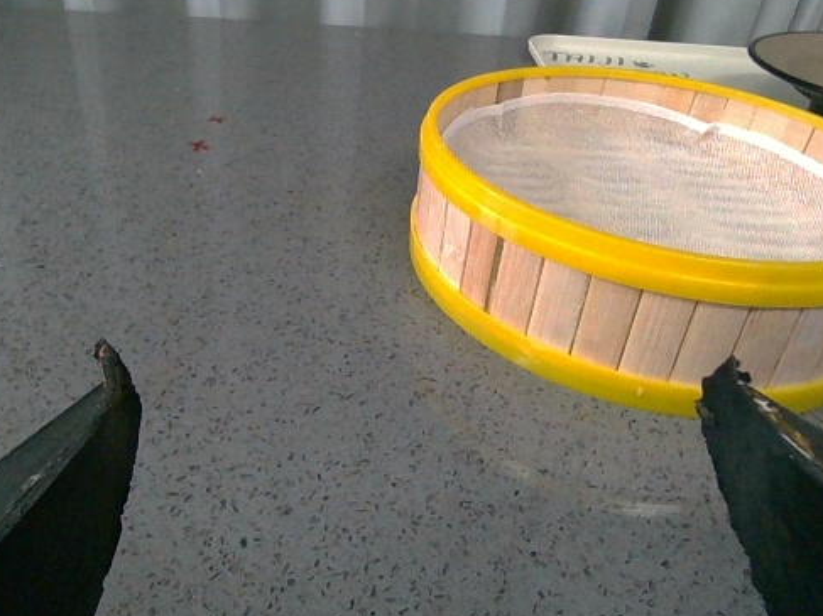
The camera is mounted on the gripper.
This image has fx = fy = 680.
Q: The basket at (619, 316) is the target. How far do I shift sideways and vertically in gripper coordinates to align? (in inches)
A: 3.3 inches to the right; 2.7 inches down
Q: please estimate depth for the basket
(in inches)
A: Approx. 9.3 inches
